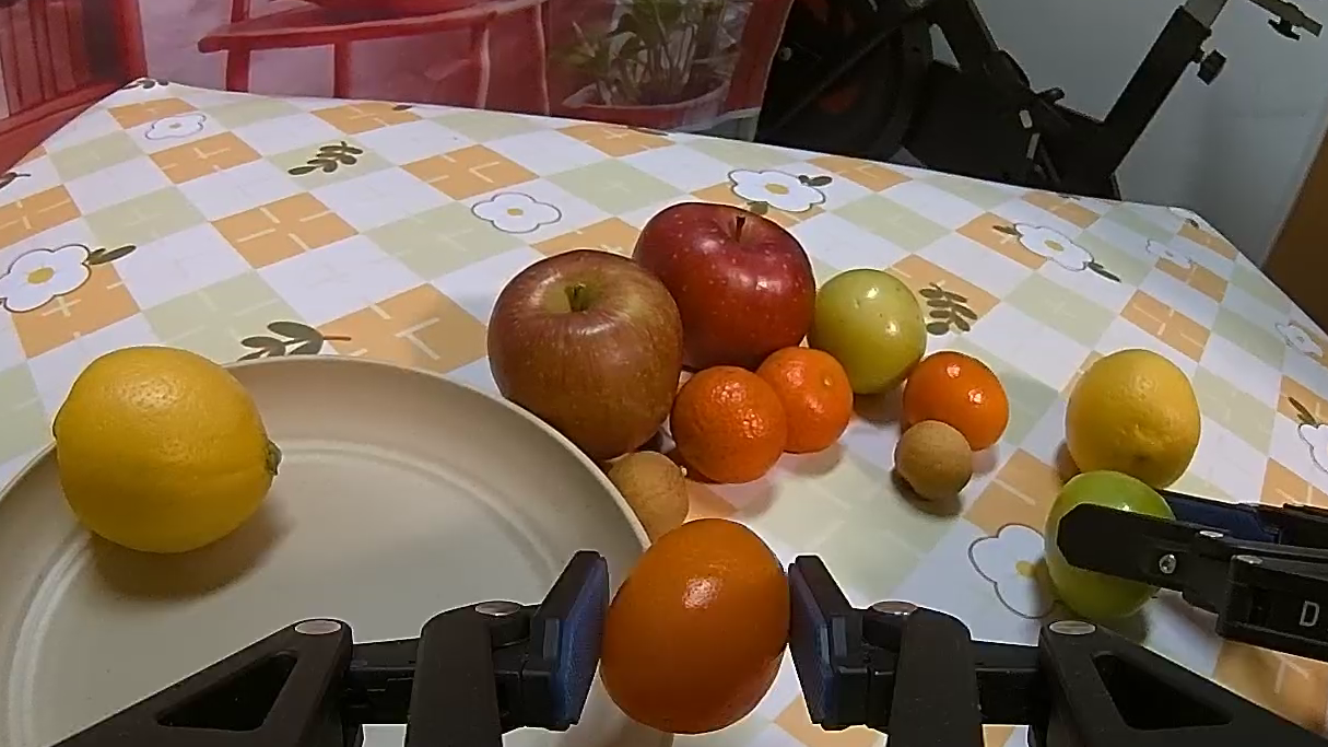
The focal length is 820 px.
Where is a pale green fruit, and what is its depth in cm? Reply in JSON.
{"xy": [868, 330], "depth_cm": 31.3}
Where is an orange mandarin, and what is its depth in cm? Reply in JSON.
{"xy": [695, 626], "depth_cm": 14.4}
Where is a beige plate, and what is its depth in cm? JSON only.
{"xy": [360, 516], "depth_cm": 23.5}
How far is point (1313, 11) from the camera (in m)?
1.04
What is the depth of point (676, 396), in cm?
27.3
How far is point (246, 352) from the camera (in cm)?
29.0
